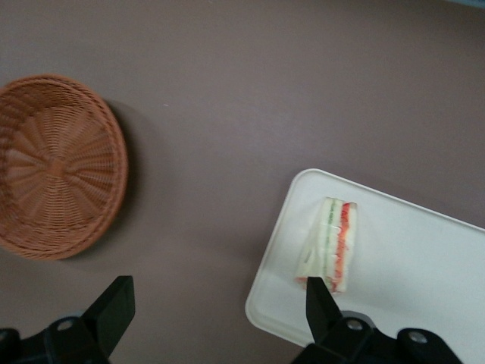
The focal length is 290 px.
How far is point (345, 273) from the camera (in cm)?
36.4
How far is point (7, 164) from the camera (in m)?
0.516
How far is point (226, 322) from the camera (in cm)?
47.7
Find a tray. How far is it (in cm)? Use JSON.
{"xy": [417, 274], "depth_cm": 43.6}
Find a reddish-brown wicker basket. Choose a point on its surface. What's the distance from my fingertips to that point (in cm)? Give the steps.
Where the fingertips would meet: at (222, 280), depth ≈ 16.3 cm
Reddish-brown wicker basket: at (64, 162), depth ≈ 49.6 cm
Ahead = object depth - fingertip depth = 49.6 - 16.3 = 33.3 cm
Right of the fingertips ≈ -29.3 cm
Down from the fingertips ≈ -9.2 cm
Distance = √(ahead² + right² + down²) = √(33.3² + (-29.3)² + (-9.2)²) = 45.3 cm
